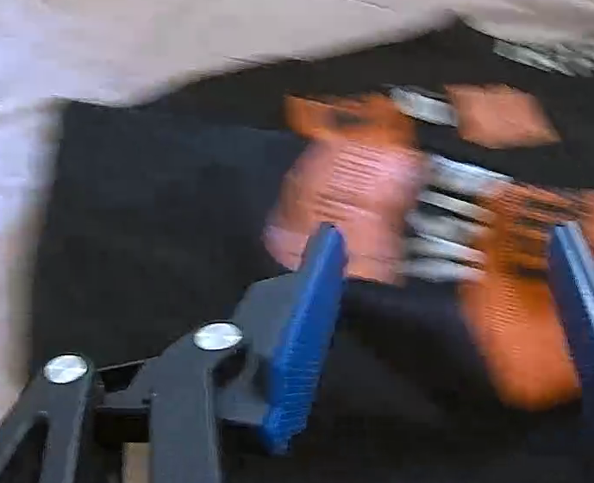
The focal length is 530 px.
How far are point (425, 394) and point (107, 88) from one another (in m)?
0.241

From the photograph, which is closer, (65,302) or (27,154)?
(65,302)

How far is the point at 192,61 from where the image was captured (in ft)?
1.006

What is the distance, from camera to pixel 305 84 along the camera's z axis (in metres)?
0.272

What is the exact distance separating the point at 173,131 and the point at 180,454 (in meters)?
0.194

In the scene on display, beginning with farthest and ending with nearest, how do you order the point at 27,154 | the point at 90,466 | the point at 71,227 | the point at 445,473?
the point at 27,154 → the point at 71,227 → the point at 445,473 → the point at 90,466

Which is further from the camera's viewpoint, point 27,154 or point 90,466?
point 27,154

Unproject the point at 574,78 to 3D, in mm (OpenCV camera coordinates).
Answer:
(167, -96, 278)

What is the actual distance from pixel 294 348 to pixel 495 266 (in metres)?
0.112

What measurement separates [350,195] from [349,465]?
3.89 inches

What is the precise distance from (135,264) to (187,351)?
0.117 meters

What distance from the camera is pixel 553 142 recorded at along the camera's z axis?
0.787 ft

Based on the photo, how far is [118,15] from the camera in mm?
342

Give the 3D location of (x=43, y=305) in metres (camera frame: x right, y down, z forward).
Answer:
(-0.092, 0.028, 0.176)

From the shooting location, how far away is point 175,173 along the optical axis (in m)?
0.221

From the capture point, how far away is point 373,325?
170 mm

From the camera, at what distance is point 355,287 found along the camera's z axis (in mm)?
177

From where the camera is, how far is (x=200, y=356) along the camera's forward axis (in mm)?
82

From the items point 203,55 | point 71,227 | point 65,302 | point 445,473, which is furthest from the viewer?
point 203,55

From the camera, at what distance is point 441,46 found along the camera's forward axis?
28.9 centimetres

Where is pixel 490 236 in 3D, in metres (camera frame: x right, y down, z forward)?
(0.068, 0.000, 0.180)

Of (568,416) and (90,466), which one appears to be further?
(568,416)

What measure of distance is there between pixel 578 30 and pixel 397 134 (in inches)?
7.61
